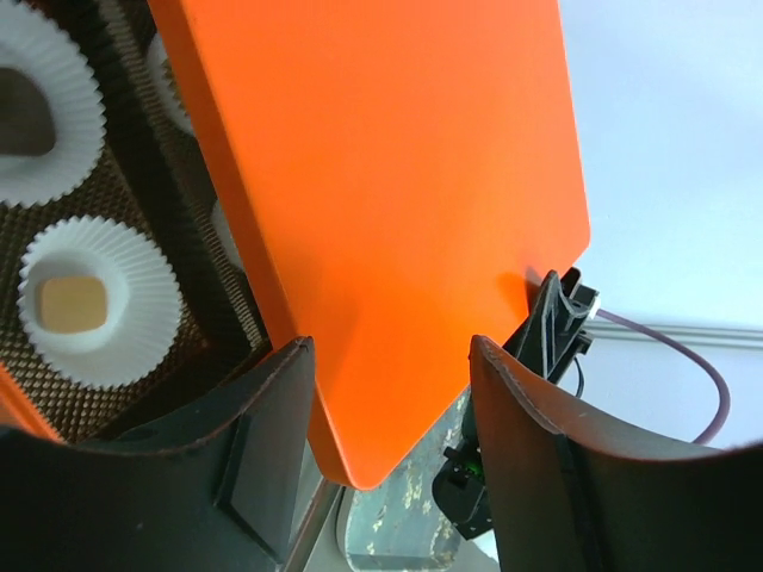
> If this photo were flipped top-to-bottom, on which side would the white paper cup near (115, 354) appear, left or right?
left
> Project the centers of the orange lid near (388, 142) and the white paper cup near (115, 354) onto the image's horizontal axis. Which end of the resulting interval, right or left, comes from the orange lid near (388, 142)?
right
